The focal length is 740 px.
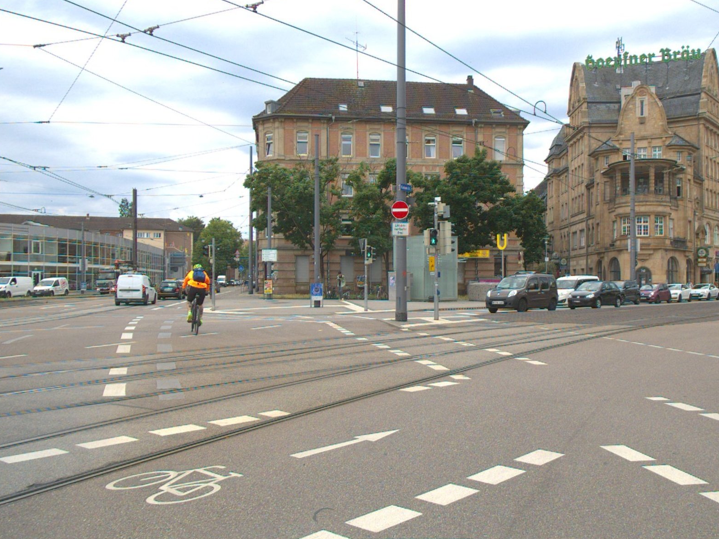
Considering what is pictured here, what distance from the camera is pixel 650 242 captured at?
67953mm

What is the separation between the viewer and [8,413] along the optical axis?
8.21m

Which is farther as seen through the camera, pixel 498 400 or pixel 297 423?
pixel 498 400

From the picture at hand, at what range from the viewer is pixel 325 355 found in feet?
46.0

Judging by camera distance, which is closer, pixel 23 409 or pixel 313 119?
pixel 23 409

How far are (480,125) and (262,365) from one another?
195 ft

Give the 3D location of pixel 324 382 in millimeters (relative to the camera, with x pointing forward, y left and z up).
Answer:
(10013, 468, -1463)

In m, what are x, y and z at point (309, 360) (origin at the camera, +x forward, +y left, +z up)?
(13.07, 0.87, -1.53)

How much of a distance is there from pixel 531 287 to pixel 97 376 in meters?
25.3

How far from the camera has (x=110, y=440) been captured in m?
6.52

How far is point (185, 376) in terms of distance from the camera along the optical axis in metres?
11.0

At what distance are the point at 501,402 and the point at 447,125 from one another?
62.0 m

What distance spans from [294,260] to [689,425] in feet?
196

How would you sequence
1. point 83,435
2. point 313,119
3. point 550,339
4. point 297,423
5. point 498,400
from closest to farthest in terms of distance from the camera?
point 83,435
point 297,423
point 498,400
point 550,339
point 313,119

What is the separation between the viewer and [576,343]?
54.1 feet

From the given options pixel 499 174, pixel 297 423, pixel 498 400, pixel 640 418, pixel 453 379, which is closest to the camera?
pixel 297 423

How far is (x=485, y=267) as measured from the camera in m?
68.6

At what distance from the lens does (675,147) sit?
2882 inches

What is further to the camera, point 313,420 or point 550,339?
point 550,339

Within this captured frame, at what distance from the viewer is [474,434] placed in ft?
23.0

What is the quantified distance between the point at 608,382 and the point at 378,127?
2330 inches

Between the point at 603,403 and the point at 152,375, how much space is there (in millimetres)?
6543

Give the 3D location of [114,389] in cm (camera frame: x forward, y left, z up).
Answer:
(967, 316, -147)
